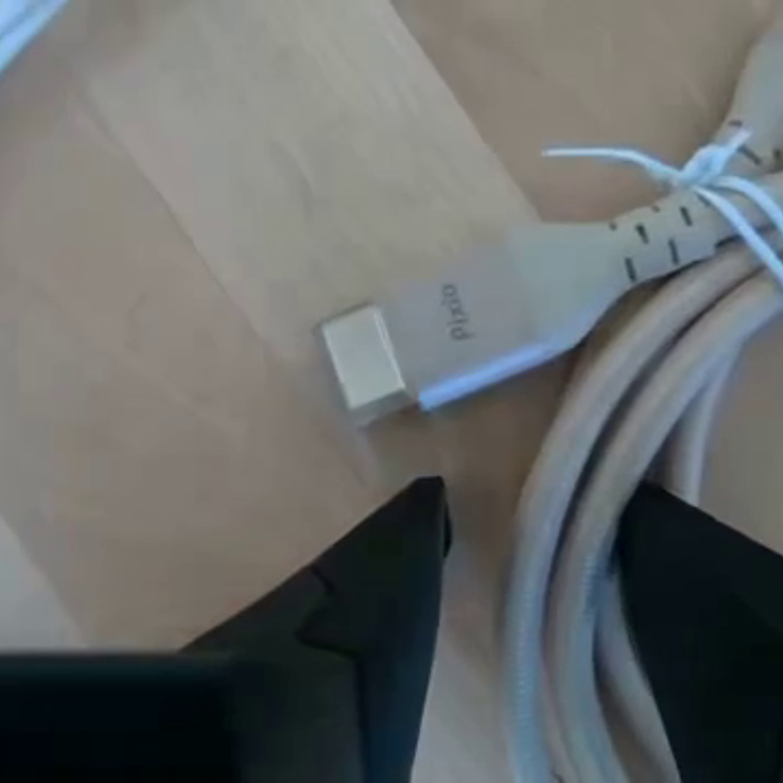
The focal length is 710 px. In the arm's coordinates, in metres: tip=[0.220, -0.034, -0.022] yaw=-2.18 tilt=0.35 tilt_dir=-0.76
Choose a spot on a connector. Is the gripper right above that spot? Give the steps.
Connector: pixel (427, 344)
Where the gripper would land: (538, 509)
Offset right in the picture ≈ -0.017 m
Offset up in the picture ≈ 0.025 m
Picture right, in the arm's axes = (cos(yaw), sin(yaw)) = (cos(-2.18), sin(-2.18)) = (-0.572, -0.820)
Picture up, in the arm's axes = (-sin(yaw), cos(yaw)) = (0.820, -0.572)
Move = offset right × picture right + offset up × picture up = -0.017 × (-0.572, -0.820) + 0.025 × (0.820, -0.572) = (0.030, 0.000) m
New position = tip + move = (0.220, -0.034) + (0.030, 0.000) = (0.250, -0.034) m
Length of the move = √(0.030² + 0.000²) = 0.030 m
Lined up (within 0.02 m)? 0.030 ≥ 0.02, so no
